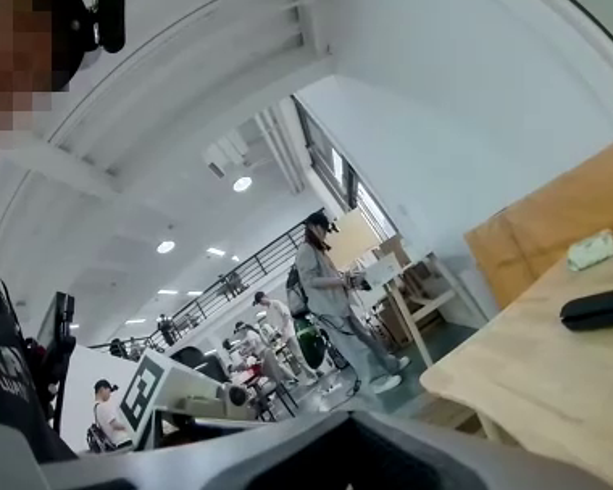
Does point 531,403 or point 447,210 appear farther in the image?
point 447,210

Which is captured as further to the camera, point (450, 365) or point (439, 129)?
point (439, 129)

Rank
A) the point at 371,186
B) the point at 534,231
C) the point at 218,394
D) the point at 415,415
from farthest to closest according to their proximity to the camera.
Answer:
the point at 371,186
the point at 415,415
the point at 534,231
the point at 218,394

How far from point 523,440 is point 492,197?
118.1 cm

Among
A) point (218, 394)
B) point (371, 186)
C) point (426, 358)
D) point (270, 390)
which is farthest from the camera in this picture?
point (371, 186)

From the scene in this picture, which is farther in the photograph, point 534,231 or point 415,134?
point 415,134

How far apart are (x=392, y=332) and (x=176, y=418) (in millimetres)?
2488

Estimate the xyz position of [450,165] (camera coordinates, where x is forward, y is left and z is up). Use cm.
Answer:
(123.7, -80.0, 48.8)

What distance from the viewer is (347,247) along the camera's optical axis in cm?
344.4

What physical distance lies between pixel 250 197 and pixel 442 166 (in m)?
4.962

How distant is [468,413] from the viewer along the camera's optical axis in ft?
2.759

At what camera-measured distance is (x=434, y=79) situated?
1.010m

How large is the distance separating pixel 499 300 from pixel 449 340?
2.171ft

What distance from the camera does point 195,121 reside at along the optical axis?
1786 mm

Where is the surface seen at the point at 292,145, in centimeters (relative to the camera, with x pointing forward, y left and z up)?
(544.8, 33.8, 221.6)

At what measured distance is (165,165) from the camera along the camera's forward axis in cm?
182.9

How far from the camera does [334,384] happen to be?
2.459 metres

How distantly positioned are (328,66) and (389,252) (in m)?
1.858

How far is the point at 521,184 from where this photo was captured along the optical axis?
2.652 feet

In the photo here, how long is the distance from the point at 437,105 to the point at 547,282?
1.015m

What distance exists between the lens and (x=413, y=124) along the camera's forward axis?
138.4cm

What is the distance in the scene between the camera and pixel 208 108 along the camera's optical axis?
5.848ft

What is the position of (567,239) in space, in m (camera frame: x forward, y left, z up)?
(0.614, -0.966, 0.072)
